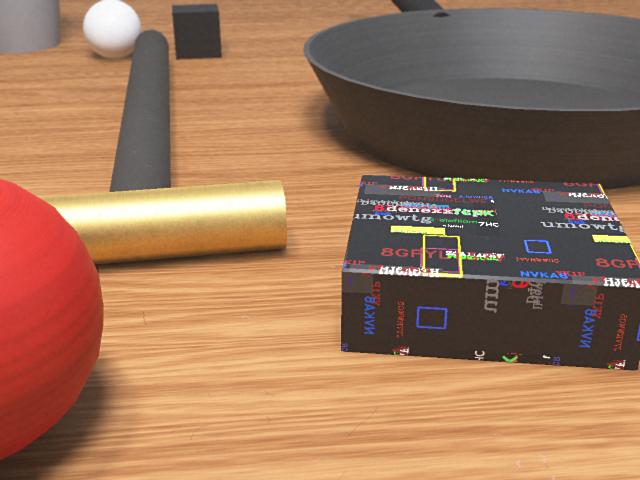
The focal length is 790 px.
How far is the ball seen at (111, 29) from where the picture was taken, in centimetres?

57.4

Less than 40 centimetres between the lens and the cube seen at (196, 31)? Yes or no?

No

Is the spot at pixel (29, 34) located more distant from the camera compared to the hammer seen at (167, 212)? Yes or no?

Yes

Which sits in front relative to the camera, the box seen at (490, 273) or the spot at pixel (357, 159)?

box seen at (490, 273)

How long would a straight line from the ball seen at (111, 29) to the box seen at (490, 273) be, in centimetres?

43.4

